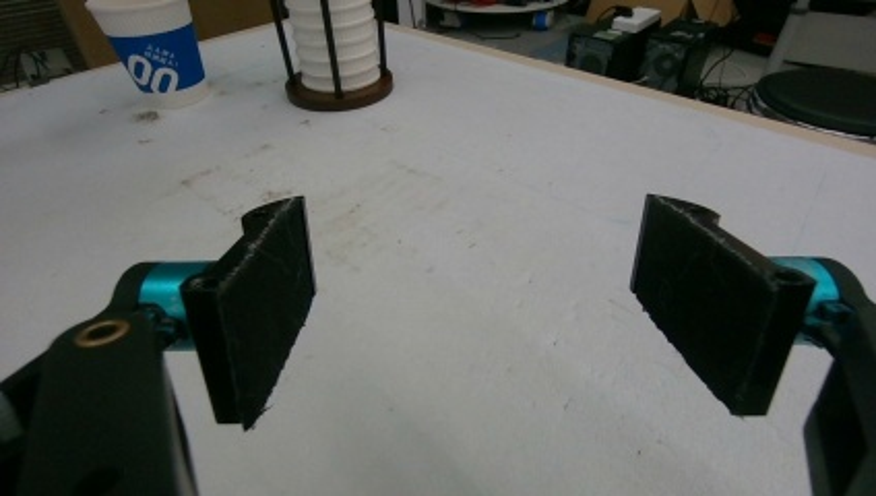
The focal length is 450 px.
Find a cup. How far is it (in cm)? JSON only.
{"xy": [147, 25], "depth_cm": 38.7}
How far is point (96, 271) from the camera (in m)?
0.26
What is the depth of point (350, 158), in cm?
35.3
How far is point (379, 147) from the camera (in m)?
0.37
